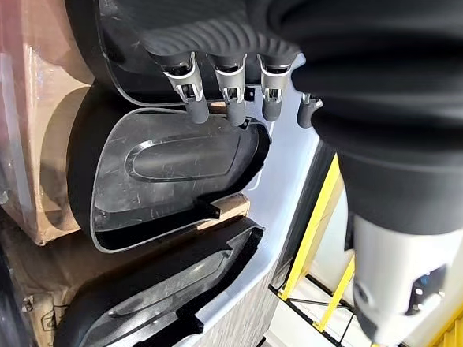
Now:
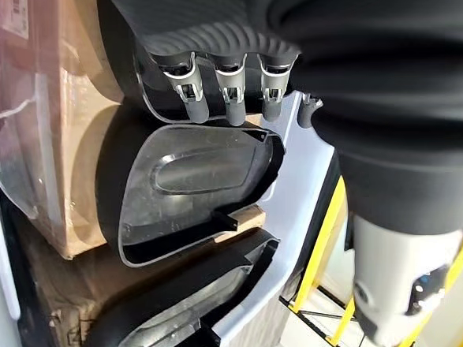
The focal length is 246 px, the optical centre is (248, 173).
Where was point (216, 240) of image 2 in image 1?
[199, 227]
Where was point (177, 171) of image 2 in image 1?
[155, 158]
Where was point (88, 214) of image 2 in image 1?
[60, 200]
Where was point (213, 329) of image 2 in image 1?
[196, 315]
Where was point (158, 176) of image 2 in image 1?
[135, 162]
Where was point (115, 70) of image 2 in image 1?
[82, 50]
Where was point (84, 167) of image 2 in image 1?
[54, 151]
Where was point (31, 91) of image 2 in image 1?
out of view
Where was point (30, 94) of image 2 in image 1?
out of view
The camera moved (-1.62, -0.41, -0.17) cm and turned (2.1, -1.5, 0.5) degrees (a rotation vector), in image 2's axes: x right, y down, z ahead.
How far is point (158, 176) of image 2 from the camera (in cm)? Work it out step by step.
Match in image 1: (135, 162)
Lens distortion: small
Without the rotation = (135, 162) rotated by (-2.1, 1.5, -0.5) degrees = (143, 172)
Shift in x = 143 - 158 = -15 px
Pixels from centre = 143 - 248 = -105 px
Depth = (focal length * move right - pixels from centre * move ahead) / shift = (246 * (-1.62) - (-105) * (-0.17)) / (-15) = (-398.52 - 17.85) / (-15) = -416.37 / (-15) = 27.8 cm
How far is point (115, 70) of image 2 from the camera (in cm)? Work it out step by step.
Match in image 1: (82, 50)
Lens distortion: small
Without the rotation = (82, 50) rotated by (-2.1, 1.5, -0.5) degrees = (93, 64)
Shift in x = 93 - 115 = -22 px
Pixels from centre = 93 - 248 = -155 px
Depth = (focal length * move right - pixels from centre * move ahead) / shift = (246 * (-1.62) - (-155) * (-0.17)) / (-22) = (-398.52 - 26.35) / (-22) = -424.87 / (-22) = 19.3 cm
